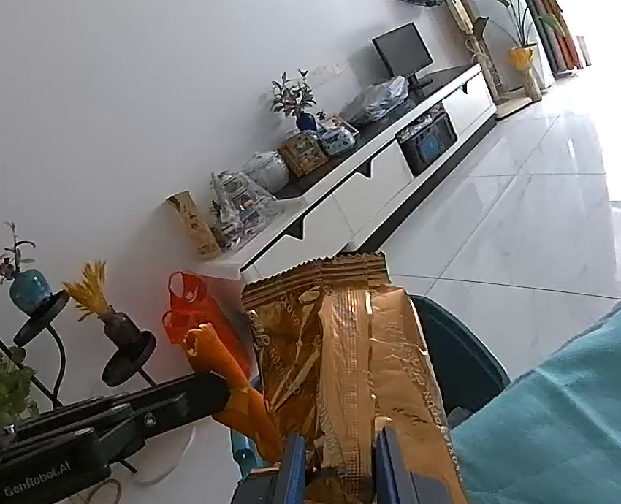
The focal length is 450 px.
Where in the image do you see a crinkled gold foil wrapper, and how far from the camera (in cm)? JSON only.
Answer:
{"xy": [356, 364], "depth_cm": 13.3}

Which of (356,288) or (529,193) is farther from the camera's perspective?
(529,193)

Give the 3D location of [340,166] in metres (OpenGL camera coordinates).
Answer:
(0.117, 0.344, -1.772)

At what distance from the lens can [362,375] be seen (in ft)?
0.419

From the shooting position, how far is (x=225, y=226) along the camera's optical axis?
1.727 meters

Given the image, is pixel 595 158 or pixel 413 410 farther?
pixel 595 158

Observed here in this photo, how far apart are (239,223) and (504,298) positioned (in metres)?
0.994

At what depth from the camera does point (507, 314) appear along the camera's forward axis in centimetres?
119.0

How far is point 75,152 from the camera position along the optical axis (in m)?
1.524

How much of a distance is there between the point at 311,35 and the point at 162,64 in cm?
82.3

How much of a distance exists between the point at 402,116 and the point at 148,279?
4.357 feet

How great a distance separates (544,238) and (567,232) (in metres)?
0.085

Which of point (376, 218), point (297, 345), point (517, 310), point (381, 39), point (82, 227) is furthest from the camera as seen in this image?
point (381, 39)

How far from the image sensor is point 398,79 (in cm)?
227.3

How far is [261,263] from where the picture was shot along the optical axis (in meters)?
1.571

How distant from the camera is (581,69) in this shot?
8.992 ft

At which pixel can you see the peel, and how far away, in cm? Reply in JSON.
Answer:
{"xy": [236, 393], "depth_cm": 21.0}

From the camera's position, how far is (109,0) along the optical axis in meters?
1.561

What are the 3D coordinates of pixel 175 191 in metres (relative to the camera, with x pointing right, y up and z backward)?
(-0.542, 0.256, -1.761)
